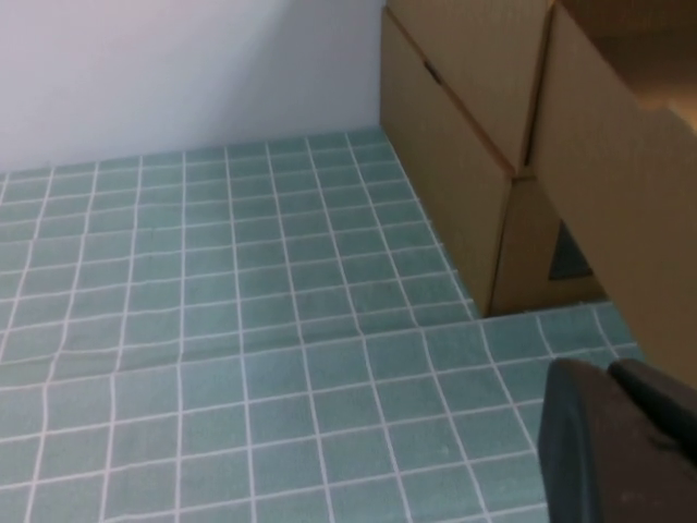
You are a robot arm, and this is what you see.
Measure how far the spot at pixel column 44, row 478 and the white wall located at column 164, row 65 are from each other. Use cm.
46.1 centimetres
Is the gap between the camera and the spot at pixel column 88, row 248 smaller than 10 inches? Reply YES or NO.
NO
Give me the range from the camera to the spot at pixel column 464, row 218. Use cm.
56.6 centimetres
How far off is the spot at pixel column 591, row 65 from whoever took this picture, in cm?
36.7 centimetres
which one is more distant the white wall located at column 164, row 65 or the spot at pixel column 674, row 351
The white wall located at column 164, row 65
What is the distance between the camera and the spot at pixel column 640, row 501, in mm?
73 millimetres
